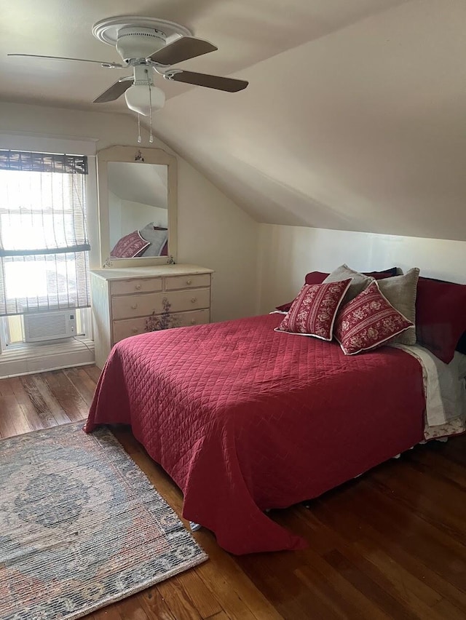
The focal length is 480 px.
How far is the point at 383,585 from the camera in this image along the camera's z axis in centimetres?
188

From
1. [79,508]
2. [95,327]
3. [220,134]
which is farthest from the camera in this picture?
[95,327]

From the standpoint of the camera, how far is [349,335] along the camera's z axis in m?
2.81

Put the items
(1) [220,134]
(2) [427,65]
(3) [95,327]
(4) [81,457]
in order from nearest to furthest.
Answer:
(2) [427,65]
(4) [81,457]
(1) [220,134]
(3) [95,327]

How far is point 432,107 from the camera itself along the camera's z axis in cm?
211

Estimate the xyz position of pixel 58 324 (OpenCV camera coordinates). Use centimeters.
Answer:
(-149, 13, 409)

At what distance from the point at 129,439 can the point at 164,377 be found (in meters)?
0.71

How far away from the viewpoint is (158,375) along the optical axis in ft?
8.31

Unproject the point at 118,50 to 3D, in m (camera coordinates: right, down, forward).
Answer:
(-0.50, -1.13, 2.08)

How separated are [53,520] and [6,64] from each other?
2.33 metres

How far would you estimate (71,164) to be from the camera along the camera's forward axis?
3.86m

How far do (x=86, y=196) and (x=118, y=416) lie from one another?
195 cm

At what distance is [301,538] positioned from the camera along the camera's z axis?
2090 mm

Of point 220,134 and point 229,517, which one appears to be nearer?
point 229,517

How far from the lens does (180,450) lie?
2334mm

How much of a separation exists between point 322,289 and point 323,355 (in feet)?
1.78

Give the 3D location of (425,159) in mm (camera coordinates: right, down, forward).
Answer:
(998, -783, 2486)

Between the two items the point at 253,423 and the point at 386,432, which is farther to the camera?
the point at 386,432

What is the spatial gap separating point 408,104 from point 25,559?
2.56 meters

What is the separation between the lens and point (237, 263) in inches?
192

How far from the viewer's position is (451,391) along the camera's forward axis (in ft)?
9.18

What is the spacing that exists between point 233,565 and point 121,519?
578 mm
